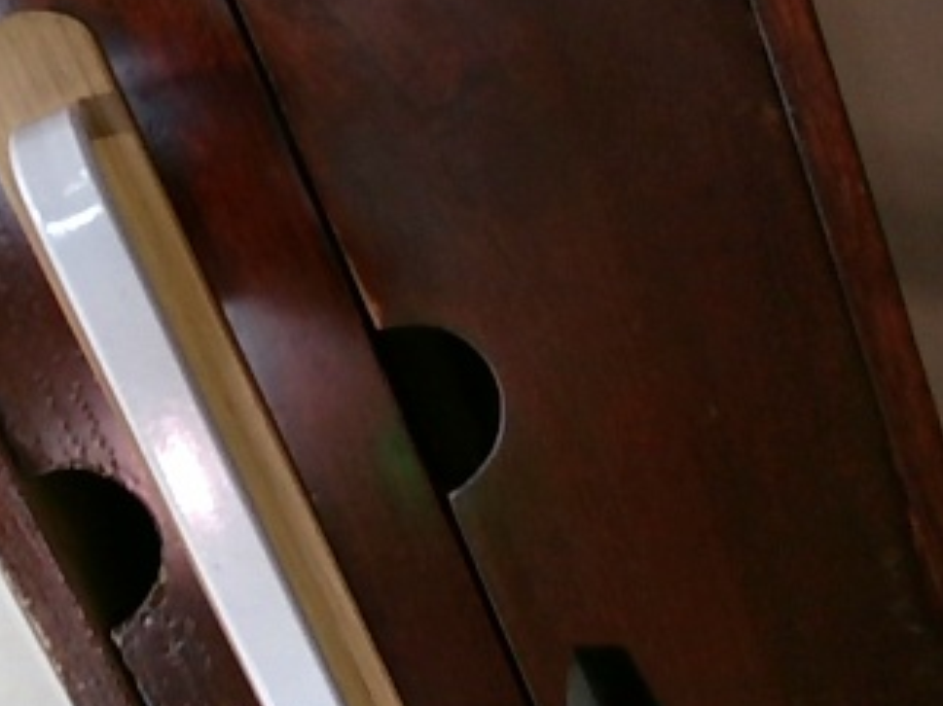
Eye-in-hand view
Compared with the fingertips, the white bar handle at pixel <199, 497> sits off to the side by 0.3 inches to the left.
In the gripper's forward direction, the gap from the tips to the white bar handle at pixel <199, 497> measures 2.1 inches.
